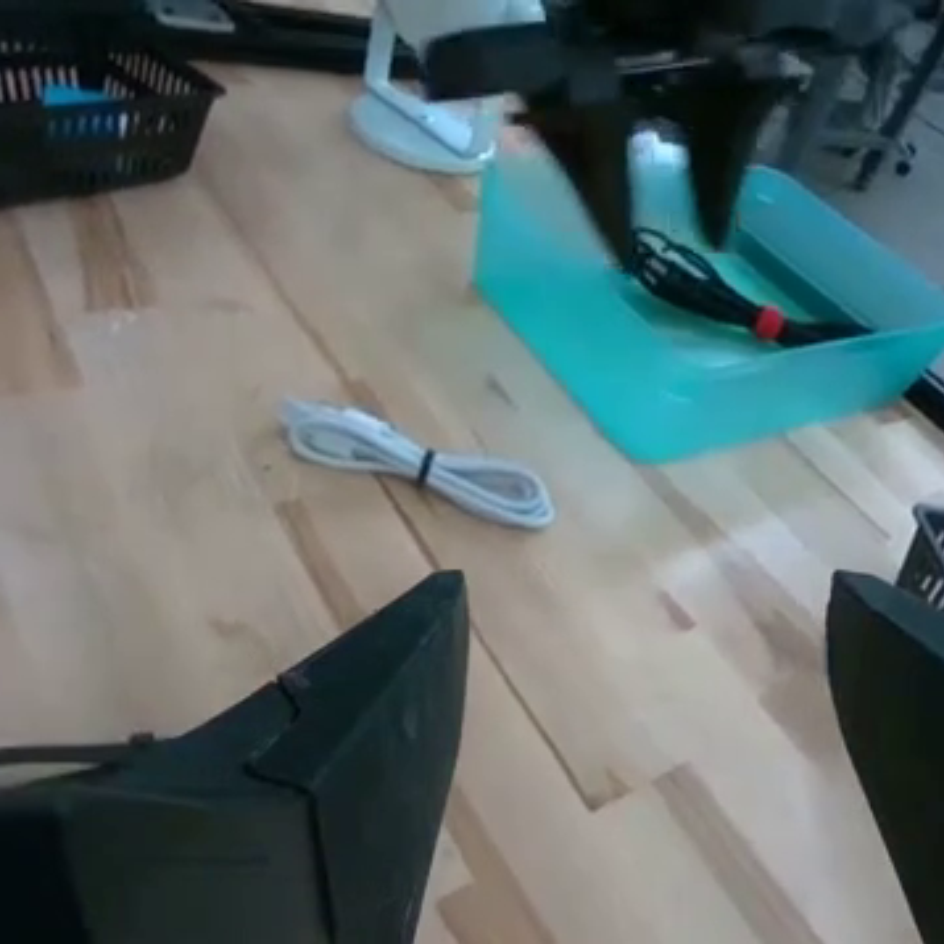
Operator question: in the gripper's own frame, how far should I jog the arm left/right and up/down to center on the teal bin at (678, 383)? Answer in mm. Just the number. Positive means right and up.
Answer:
(31, -40)
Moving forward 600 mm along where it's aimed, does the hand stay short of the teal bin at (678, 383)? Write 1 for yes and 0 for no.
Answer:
0
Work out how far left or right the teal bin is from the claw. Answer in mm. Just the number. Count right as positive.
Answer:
31
